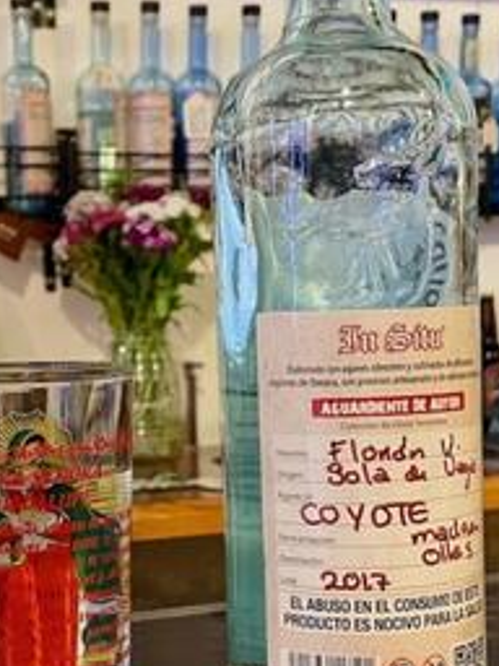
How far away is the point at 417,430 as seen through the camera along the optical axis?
1.26 ft

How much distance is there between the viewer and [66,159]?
6.04 ft

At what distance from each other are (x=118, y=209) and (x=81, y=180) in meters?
0.21

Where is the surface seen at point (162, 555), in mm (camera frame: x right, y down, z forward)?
(-99, 255, 1460)

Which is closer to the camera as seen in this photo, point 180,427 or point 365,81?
point 365,81

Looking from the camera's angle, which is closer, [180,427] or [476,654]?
[476,654]

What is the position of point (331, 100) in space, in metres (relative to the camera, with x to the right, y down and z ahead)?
(0.03, -0.08, 0.43)

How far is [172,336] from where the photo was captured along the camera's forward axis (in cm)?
207

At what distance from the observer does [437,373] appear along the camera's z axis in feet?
1.27

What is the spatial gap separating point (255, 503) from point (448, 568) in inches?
2.4

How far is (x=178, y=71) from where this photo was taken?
6.76 feet

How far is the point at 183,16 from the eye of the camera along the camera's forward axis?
2.06 metres

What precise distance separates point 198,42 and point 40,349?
1.74ft

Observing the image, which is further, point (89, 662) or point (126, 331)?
point (126, 331)

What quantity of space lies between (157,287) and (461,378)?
4.47 feet

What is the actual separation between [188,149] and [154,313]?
309mm

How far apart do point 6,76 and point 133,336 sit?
46 cm

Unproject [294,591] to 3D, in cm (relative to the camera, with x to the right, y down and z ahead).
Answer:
(1, 8, 39)

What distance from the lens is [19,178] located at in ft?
6.07

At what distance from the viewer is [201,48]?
6.62ft

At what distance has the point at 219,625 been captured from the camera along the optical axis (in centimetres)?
67
